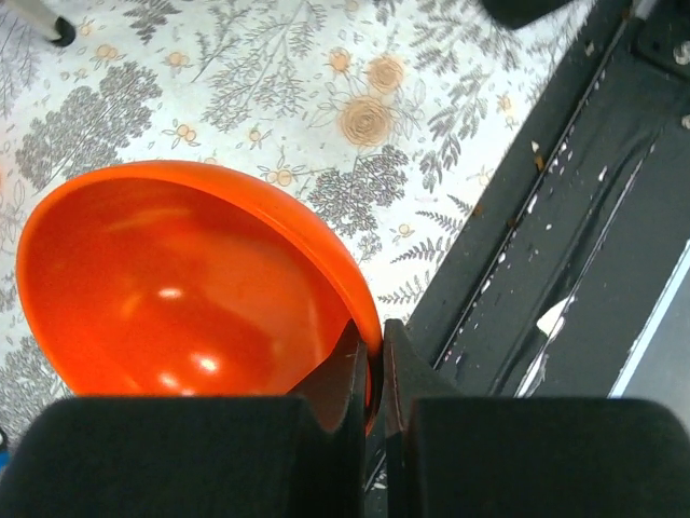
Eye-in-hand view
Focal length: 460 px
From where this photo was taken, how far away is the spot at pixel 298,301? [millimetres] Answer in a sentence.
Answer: Along the camera's viewing axis, the spot at pixel 298,301 is 167 mm out.
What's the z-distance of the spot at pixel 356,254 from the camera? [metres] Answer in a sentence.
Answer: Measured from the camera, the spot at pixel 356,254 is 0.357 m away.
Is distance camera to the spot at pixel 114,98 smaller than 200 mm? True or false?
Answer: False.
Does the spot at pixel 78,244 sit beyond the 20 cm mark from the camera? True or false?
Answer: False.
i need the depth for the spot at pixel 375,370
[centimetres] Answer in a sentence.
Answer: From where the picture was taken, the spot at pixel 375,370 is about 9.6 cm away.
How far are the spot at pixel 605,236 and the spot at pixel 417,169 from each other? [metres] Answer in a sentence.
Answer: The distance from the spot at pixel 605,236 to the spot at pixel 417,169 is 0.152 m.
